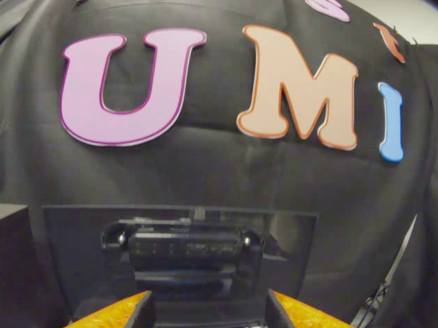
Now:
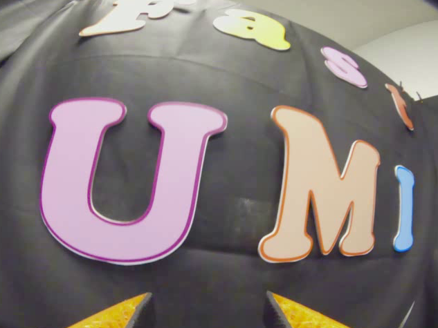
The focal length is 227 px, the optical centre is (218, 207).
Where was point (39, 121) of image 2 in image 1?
[52, 60]
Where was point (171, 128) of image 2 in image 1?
[162, 45]
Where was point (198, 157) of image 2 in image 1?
[184, 61]
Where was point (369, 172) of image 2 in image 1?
[346, 80]
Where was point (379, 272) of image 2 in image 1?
[368, 175]
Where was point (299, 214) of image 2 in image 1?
[272, 99]
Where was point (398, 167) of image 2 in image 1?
[381, 84]
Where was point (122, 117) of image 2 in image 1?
[123, 44]
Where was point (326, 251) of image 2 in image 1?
[303, 135]
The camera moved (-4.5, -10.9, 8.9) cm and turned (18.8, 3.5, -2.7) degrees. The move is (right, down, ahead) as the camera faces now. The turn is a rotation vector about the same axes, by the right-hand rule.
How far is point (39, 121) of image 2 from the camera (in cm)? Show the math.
Match in image 1: (52, 60)
Lens distortion: too large to triangulate
Depth by eye: about 29.1 cm
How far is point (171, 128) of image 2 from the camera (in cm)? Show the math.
Match in image 1: (162, 45)
Lens distortion: too large to triangulate
Depth by eye: about 34.0 cm
